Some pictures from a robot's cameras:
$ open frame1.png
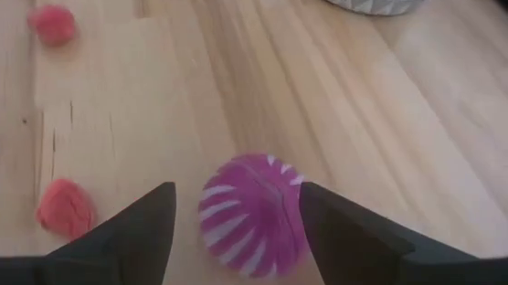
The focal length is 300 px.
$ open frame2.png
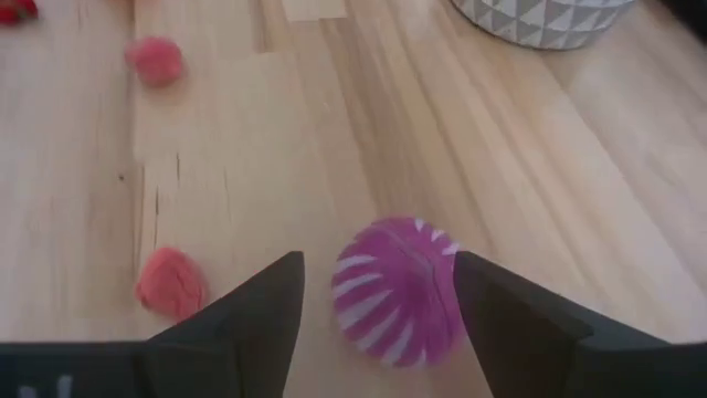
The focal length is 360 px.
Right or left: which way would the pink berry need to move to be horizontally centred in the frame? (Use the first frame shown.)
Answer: Right
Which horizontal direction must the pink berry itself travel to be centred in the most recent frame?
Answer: Right
